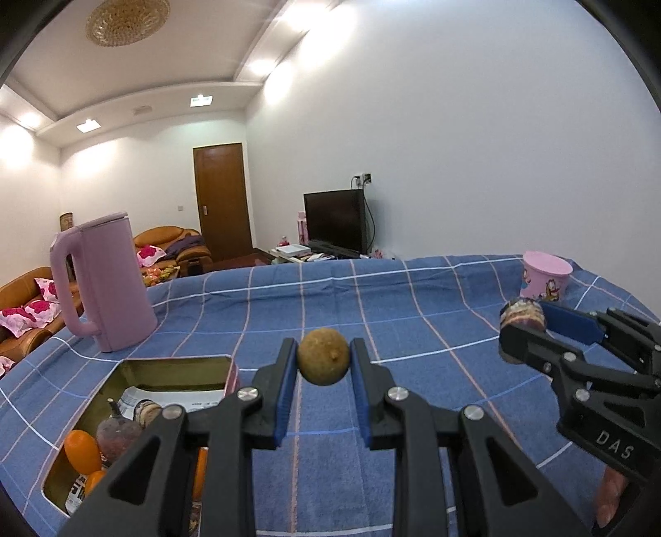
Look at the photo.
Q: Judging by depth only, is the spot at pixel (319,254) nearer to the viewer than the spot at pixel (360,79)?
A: No
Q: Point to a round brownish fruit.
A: (323,356)
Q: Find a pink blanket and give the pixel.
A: Pink blanket not visible
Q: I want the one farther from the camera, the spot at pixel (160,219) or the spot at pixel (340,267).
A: The spot at pixel (160,219)
